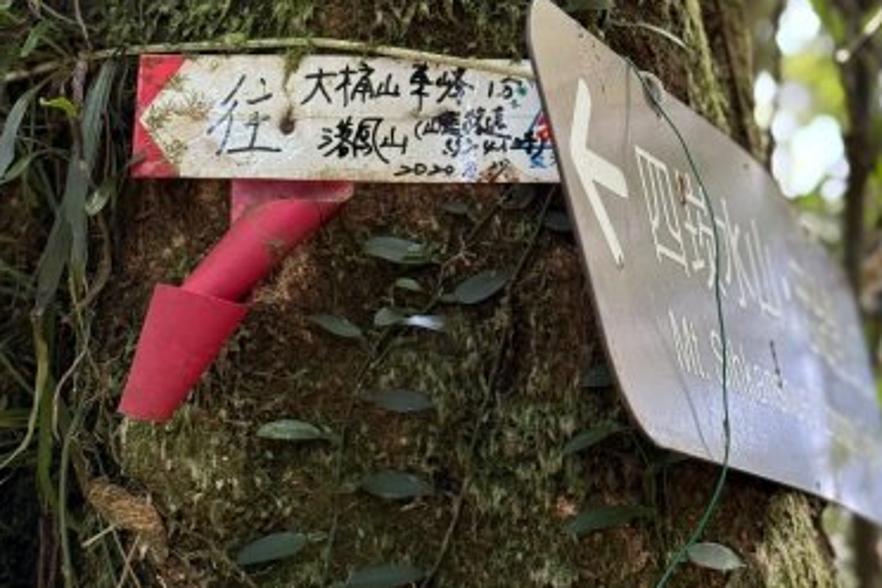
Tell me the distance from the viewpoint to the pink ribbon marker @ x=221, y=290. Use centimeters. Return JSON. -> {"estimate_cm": 74}
